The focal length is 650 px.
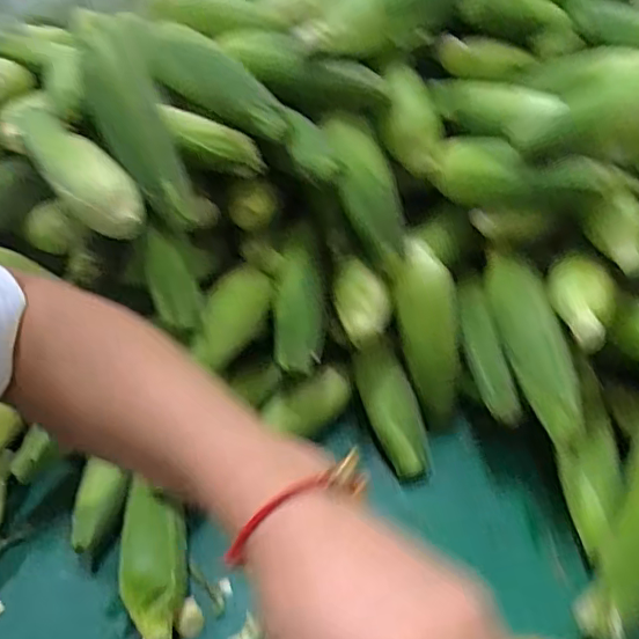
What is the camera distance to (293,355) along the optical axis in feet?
2.37

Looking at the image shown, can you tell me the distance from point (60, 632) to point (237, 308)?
37.8cm

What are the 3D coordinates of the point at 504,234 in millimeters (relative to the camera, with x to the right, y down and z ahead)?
(211, -97, 738)

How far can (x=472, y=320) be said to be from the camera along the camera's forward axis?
0.73m

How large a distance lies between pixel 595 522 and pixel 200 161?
0.55 metres

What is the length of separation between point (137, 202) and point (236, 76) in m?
0.26

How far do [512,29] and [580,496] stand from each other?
57.2cm

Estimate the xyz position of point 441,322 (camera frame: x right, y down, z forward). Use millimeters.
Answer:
(135, 3, 716)

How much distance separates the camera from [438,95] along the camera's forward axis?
71.4 cm

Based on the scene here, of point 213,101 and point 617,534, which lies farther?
point 213,101

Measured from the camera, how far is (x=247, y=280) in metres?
0.74

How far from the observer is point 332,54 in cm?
69.1

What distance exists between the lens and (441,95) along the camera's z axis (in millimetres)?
716

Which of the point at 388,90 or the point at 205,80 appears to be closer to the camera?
the point at 388,90

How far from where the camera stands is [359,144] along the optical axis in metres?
0.74

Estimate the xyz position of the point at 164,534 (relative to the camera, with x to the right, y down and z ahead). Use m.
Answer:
(-0.154, 0.214, 0.644)

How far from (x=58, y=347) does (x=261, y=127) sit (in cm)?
44.8

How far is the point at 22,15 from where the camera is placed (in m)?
1.08

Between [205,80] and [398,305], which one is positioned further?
[205,80]

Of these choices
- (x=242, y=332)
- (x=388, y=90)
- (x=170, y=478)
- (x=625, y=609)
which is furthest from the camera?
(x=242, y=332)

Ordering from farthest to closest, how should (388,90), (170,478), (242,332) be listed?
(242,332) > (388,90) > (170,478)

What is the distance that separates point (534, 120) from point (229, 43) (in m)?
0.36

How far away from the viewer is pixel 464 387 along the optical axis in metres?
0.80
